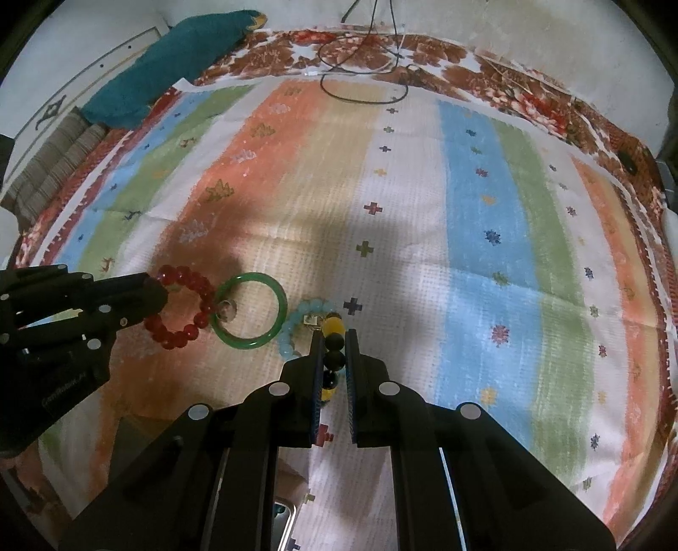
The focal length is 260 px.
Q1. which of the spot at pixel x=496, y=181 and the spot at pixel x=415, y=119 does the camera see from farther away
A1. spot at pixel x=415, y=119

Q2. How far apart, point to point, are the spot at pixel x=243, y=256 and the spot at pixel x=415, y=119 (meters)?
A2. 0.342

Q3. How far is it from the spot at pixel x=271, y=326 over to the spot at pixel x=323, y=247 (meters)?
A3. 0.090

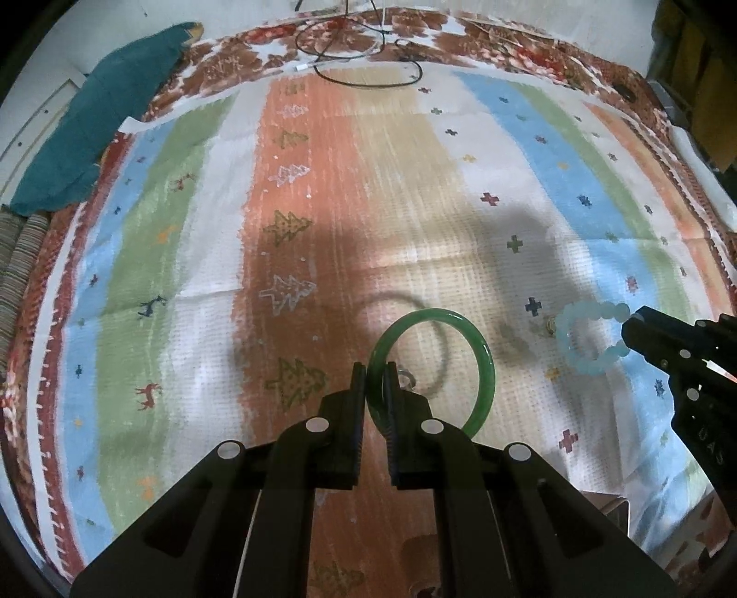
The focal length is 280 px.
Q4. which of the spot at pixel x=191, y=342 and the spot at pixel x=254, y=112 does the camera see from farther away
A4. spot at pixel x=254, y=112

Q5. How far apart, point to point, are the spot at pixel x=408, y=304 and the spot at pixel x=254, y=112 (meters)?
A5. 0.347

Q6. How far is it from the spot at pixel x=472, y=512 over to the spot at pixel x=191, y=342 (meters)?
A6. 0.217

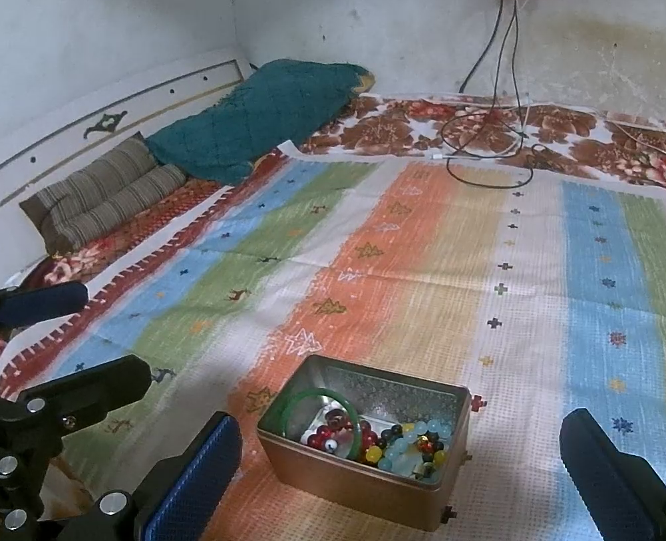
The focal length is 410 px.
Q7. which of the spot at pixel x=629, y=156 and the spot at pixel x=186, y=51 does the camera see from farther away
A7. spot at pixel x=186, y=51

Q8. How far apart, point to point, are the spot at pixel x=205, y=129 and the spot at pixel x=157, y=502 (meters)?
A8. 1.030

Q9. How far is it from the spot at pixel x=622, y=530 over to the spot at pixel x=186, y=51 (meters)?
A9. 1.434

